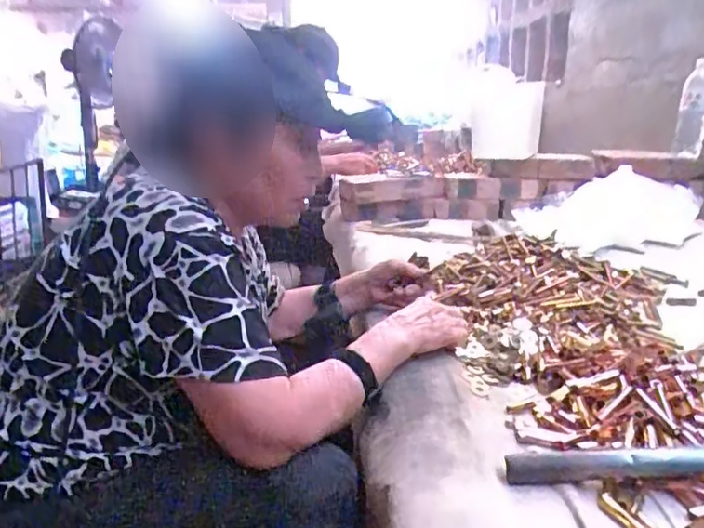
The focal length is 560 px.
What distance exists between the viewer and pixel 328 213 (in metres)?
1.580

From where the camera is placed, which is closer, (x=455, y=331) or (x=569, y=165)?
(x=455, y=331)

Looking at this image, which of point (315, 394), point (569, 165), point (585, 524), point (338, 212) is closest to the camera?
point (585, 524)

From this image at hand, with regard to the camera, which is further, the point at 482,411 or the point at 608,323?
the point at 608,323

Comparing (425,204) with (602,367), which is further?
(425,204)

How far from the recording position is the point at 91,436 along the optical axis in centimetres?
61.9

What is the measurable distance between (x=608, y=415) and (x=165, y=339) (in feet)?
1.488

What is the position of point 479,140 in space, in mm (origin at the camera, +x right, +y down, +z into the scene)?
(372, -361, 1660)

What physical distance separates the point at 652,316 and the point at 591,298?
9.5 centimetres

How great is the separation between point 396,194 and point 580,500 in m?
1.012

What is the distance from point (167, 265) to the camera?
1.910ft

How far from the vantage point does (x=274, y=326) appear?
0.957m

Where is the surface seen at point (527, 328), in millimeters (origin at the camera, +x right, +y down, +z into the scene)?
(237, 87, 769)

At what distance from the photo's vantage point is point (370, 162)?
1.953 meters

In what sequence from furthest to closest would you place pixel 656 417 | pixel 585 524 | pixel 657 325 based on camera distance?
pixel 657 325, pixel 656 417, pixel 585 524

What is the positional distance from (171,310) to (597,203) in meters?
1.031

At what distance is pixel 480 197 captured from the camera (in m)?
1.380

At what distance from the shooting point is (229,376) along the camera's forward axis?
582mm

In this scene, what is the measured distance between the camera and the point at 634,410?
551 mm

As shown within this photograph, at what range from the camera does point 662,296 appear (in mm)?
930

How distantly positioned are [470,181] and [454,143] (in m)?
1.483

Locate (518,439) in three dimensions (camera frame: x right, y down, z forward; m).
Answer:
(0.167, 0.176, 0.573)

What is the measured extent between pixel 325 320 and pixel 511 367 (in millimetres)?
325
